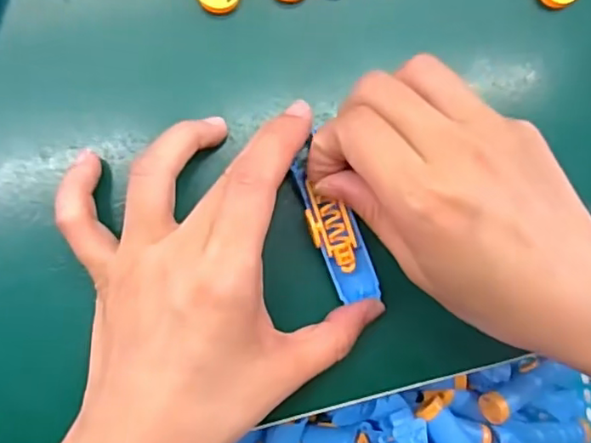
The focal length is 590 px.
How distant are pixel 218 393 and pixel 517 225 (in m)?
0.12

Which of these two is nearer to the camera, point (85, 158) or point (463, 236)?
point (463, 236)

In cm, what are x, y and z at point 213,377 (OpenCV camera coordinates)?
(-2.8, 5.5, 20.4)

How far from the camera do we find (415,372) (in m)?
0.26

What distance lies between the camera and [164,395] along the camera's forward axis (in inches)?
7.99

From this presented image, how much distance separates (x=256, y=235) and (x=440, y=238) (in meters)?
0.06

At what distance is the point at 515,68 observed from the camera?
284mm

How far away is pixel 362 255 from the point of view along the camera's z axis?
252 millimetres

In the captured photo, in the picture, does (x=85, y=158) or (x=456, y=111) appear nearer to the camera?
(x=456, y=111)

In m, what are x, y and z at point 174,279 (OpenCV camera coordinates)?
(-0.042, 0.021, 0.208)

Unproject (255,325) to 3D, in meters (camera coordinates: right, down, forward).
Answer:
(-0.015, 0.038, 0.216)

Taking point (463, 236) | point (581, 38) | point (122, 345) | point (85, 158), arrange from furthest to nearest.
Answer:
point (581, 38) > point (85, 158) > point (122, 345) > point (463, 236)

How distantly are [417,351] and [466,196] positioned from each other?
9.7 centimetres

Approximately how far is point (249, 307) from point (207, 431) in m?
0.05

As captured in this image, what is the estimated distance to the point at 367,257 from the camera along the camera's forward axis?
0.828 feet

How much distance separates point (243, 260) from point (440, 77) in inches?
3.82

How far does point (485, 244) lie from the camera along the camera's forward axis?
7.50 inches

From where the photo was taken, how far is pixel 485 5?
282 mm

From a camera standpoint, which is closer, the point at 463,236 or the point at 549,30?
the point at 463,236

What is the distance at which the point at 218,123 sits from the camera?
250mm

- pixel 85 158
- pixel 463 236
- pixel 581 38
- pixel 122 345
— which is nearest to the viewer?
pixel 463 236

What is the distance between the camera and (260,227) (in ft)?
0.69

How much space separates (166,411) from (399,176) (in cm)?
11.3
